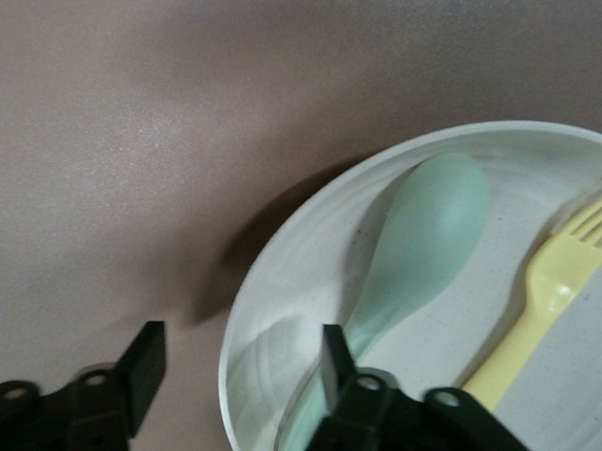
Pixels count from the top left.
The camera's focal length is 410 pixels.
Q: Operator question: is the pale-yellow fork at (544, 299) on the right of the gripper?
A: Yes
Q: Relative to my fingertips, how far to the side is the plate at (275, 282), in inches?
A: right 0.5
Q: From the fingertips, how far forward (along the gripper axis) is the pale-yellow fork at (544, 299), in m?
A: 0.006
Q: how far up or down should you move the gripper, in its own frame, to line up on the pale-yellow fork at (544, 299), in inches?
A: up 0.9
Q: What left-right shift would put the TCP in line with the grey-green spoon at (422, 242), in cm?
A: right 6.7
